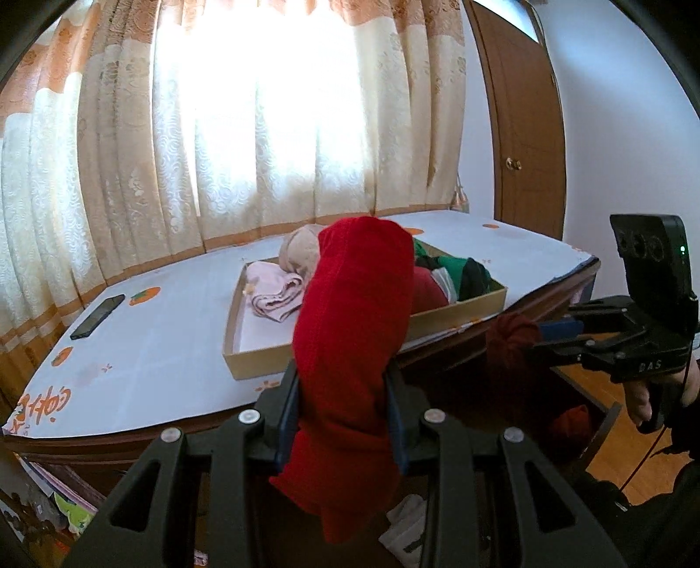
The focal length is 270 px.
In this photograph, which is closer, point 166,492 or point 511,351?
point 166,492

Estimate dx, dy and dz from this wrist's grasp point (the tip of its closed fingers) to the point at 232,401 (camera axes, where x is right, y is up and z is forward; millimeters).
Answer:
(-82, -43, 49)

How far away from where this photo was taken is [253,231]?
0.62 metres

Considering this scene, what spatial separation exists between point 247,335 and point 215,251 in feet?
1.45

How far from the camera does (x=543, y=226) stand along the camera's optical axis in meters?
1.10

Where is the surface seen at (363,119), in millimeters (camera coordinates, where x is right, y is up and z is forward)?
(55, 453, 564)

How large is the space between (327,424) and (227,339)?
160 mm

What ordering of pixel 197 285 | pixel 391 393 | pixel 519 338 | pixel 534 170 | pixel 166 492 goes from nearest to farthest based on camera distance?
pixel 166 492, pixel 391 393, pixel 519 338, pixel 197 285, pixel 534 170

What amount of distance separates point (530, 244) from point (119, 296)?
846mm

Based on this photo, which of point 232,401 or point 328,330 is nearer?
point 328,330

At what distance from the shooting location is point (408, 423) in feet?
0.24

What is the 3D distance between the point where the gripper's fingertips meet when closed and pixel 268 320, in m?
0.17

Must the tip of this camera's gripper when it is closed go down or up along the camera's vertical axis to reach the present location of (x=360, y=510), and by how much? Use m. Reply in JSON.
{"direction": "down", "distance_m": 0.052}

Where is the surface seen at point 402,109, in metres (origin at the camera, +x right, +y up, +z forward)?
(0.164, 0.507, 0.573)

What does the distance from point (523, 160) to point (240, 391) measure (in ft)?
4.36

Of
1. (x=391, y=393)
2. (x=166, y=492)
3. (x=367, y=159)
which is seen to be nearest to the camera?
(x=166, y=492)

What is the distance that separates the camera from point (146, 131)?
39.1cm

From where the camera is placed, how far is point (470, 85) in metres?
0.66

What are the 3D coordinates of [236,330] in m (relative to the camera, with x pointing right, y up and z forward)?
(-0.105, -0.033, 0.252)

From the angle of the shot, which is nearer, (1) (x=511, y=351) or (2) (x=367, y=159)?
(1) (x=511, y=351)

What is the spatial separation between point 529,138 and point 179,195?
1.39 m

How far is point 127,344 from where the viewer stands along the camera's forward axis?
25.7 cm

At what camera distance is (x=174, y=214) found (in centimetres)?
51.4

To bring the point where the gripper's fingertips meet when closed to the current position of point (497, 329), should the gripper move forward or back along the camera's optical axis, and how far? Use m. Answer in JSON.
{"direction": "forward", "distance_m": 0.052}

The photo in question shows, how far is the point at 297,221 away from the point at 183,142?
13.89 inches

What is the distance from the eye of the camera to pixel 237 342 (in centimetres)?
24.0

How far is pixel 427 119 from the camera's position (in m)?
0.61
